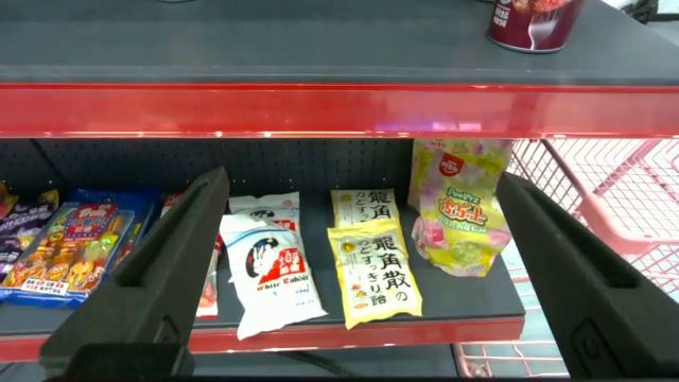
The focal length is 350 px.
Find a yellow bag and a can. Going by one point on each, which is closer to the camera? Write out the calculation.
Yellow bag: pixel (378, 287), depth: about 54.1 cm
Can: pixel (532, 22), depth: about 27.2 cm
Comparison: 27.2 < 54.1
Closer to the camera: can
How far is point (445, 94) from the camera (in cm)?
25.1
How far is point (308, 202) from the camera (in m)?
0.675
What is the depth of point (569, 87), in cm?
25.3
